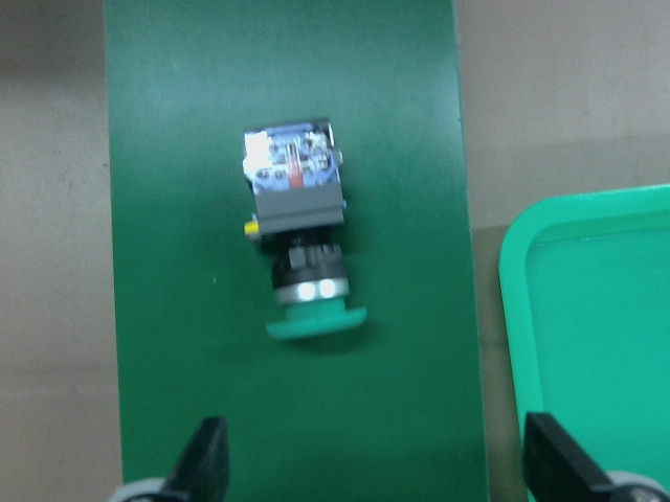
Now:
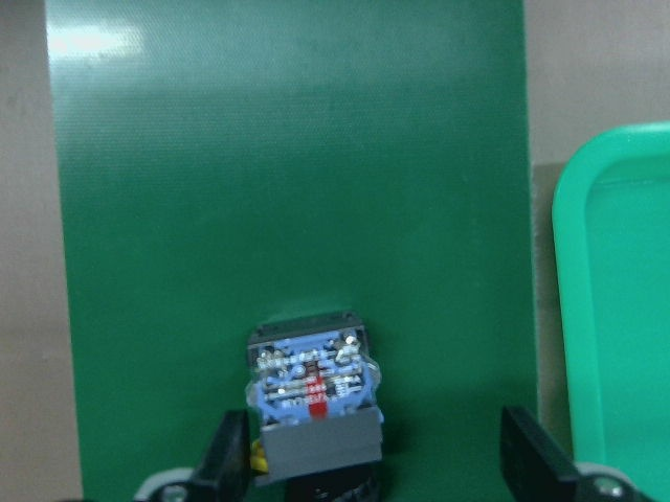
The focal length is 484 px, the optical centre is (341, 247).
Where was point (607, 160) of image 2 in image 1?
[538, 225]
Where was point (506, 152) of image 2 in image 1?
[446, 223]
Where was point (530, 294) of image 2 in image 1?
[465, 334]
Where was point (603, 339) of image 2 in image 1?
[544, 373]
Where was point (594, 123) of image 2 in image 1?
[534, 192]
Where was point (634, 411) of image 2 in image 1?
[573, 436]
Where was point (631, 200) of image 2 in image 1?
[566, 255]
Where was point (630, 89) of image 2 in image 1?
[564, 164]
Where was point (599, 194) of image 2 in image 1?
[538, 250]
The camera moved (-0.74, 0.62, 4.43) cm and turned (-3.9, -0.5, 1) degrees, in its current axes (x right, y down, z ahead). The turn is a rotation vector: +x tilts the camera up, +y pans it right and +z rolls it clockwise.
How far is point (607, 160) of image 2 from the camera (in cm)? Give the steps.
Match in image 1: (538, 225)
Lens distortion: small
With the camera's turn undone = (538, 225) rotated by (3.9, 0.5, -1) degrees = (543, 188)
Disparity in x = 543 - 607 = -64 px
Pixels from centre = 543 - 341 = 202 px
Depth = (focal length × move right - pixels from centre × move ahead) / disparity = (484 × (-0.74) - 202 × 4.43) / (-64) = (-358.16 - 894.86) / (-64) = -1253.02 / (-64) = 19.6 cm
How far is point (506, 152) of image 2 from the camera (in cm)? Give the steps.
Match in image 1: (446, 223)
Lens distortion: small
With the camera's turn undone = (446, 223) rotated by (3.9, 0.5, -1) degrees = (450, 188)
Disparity in x = 450 - 506 = -56 px
Pixels from centre = 450 - 341 = 109 px
Depth = (focal length × move right - pixels from centre × move ahead) / disparity = (484 × (-0.74) - 109 × 4.43) / (-56) = (-358.16 - 482.87) / (-56) = -841.03 / (-56) = 15.0 cm
